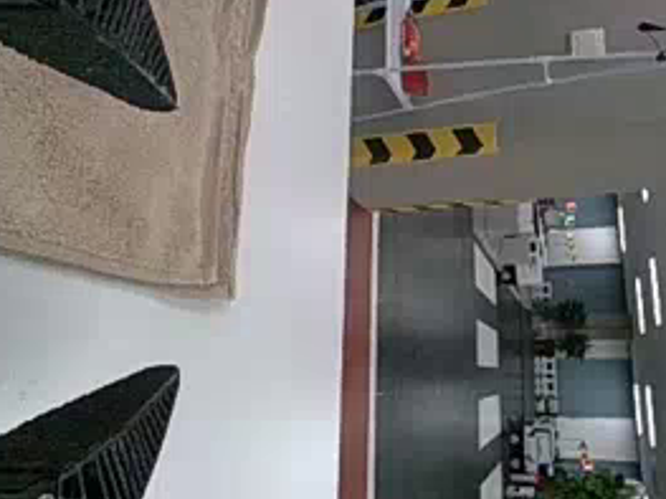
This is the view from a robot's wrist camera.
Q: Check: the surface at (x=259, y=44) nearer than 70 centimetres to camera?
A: yes
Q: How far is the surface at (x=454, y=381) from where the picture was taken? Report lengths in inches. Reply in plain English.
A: The surface at (x=454, y=381) is at a depth of 199.4 inches.
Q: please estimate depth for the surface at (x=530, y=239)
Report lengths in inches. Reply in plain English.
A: Measured from the camera, the surface at (x=530, y=239) is 328.3 inches away.
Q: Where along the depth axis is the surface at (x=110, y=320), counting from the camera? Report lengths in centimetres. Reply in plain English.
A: The range from the camera to the surface at (x=110, y=320) is 28.0 centimetres.
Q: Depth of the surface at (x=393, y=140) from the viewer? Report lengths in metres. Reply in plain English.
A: From where the picture was taken, the surface at (x=393, y=140) is about 2.233 metres away.
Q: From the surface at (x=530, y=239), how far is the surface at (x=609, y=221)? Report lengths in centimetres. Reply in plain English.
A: The surface at (x=530, y=239) and the surface at (x=609, y=221) are 612.9 centimetres apart.
